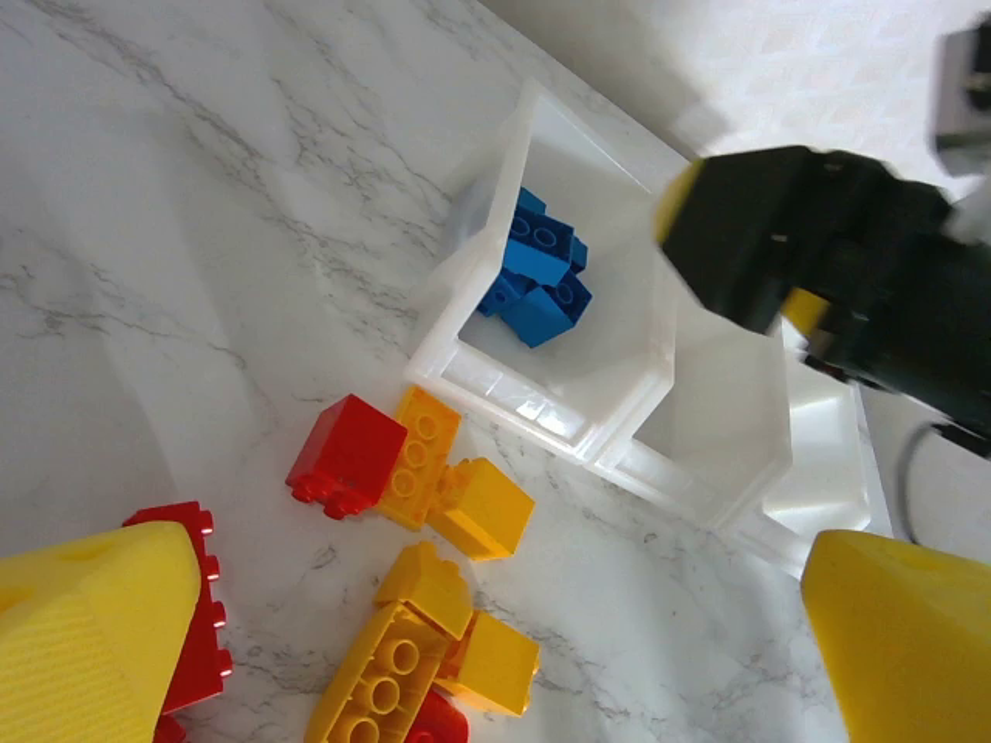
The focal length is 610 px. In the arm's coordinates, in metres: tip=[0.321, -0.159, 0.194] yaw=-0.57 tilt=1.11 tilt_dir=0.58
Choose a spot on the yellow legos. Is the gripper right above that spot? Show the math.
Yellow legos: at (420, 635)
Going straight down, the gripper lands at: (210, 603)
Offset right in the picture: about 0.089 m
Offset up in the picture: about -0.007 m
Picture right, in the arm's axes = (cos(yaw), sin(yaw)) = (cos(-0.57), sin(-0.57)) = (0.842, -0.540)
Picture up, in the arm's axes = (-sin(yaw), cos(yaw)) = (0.540, 0.842)
Move = offset right * picture right + offset up * picture up = 0.089 * (0.842, -0.540) + (-0.007) * (0.540, 0.842) = (0.071, -0.054) m
Target = tip + move = (0.321, -0.159) + (0.071, -0.054) = (0.392, -0.213) m
Length of the move = sqrt(0.071^2 + (-0.054)^2) = 0.089 m
Lined up (within 0.02 m)? 0.089 >= 0.02, so no
